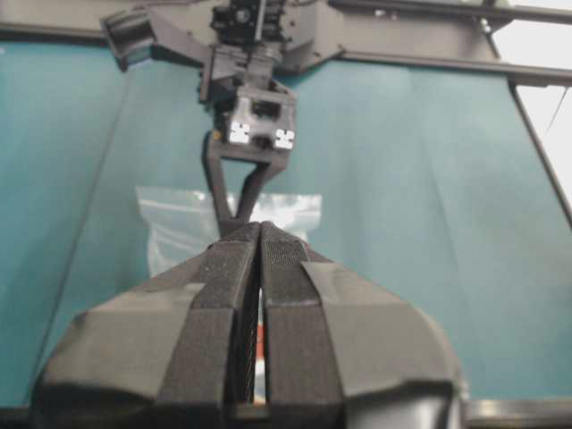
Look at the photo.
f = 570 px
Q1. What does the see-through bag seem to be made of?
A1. Clear plastic

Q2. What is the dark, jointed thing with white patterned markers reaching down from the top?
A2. A robot arm

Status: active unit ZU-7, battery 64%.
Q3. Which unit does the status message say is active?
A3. ZU-7

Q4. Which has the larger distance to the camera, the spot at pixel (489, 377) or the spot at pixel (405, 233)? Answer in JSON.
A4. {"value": "spot at pixel (405, 233)"}

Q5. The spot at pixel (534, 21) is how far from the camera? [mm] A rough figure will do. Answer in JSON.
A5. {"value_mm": 823}

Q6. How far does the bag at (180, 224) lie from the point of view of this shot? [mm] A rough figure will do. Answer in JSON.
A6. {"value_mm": 474}

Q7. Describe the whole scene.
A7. A gripper's dark fingers point into the view from the bottom, close to the camera. Beyond them, a second robot arm reaches down with its gripper at a clear plastic bag. The background is a teal surface with a dark metal frame along the top.

